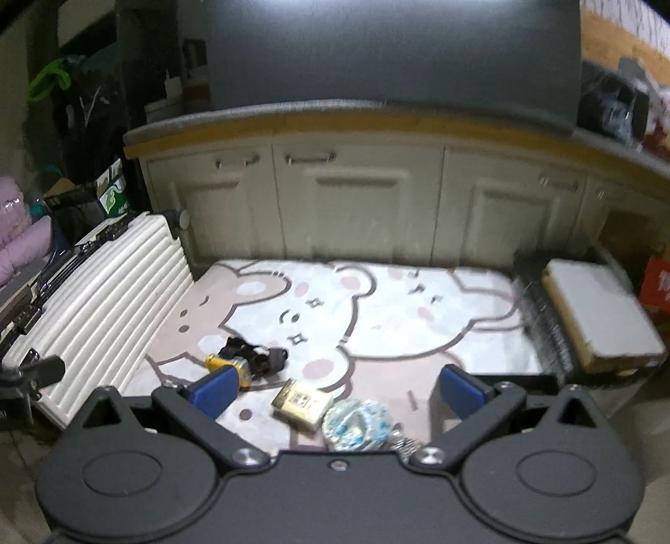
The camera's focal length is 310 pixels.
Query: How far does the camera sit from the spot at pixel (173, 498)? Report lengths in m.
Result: 0.039 m
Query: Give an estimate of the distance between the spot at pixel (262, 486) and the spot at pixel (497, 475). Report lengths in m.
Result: 0.043 m
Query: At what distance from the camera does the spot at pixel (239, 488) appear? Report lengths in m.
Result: 0.045 m
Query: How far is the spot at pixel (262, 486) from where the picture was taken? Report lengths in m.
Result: 0.046 m
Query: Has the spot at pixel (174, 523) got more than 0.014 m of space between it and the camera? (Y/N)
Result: Y
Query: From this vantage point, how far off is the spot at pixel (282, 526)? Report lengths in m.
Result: 0.038 m
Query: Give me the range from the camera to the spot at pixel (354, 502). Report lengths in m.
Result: 0.044 m
